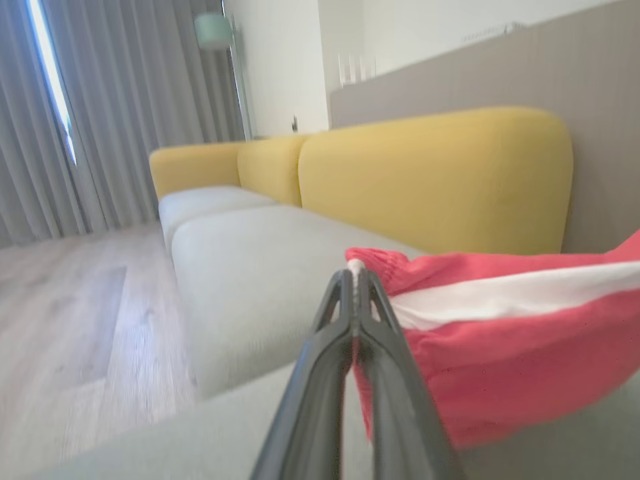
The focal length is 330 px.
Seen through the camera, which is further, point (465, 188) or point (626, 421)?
point (465, 188)

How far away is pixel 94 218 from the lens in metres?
3.114

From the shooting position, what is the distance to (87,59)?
2891 millimetres

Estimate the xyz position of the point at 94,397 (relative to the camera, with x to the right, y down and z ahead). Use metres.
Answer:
(-0.638, 0.446, 0.946)

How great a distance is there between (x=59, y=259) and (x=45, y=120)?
4.305 ft

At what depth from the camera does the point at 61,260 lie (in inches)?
91.89

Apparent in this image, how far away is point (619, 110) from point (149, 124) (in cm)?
344.1

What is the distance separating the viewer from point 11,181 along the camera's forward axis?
2.845 m

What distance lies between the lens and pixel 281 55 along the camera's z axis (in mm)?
2275

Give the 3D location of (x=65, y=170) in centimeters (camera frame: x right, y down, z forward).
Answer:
(-216.6, -59.4, 296.8)

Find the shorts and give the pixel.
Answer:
(526,333)

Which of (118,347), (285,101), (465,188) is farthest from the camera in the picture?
(285,101)

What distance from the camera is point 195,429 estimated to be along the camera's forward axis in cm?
32.1

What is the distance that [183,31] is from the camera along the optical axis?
3.141 meters

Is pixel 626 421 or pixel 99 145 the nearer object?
pixel 626 421

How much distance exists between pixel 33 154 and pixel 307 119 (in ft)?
7.896

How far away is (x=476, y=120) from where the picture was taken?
0.719 m

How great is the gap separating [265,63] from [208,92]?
1015 mm
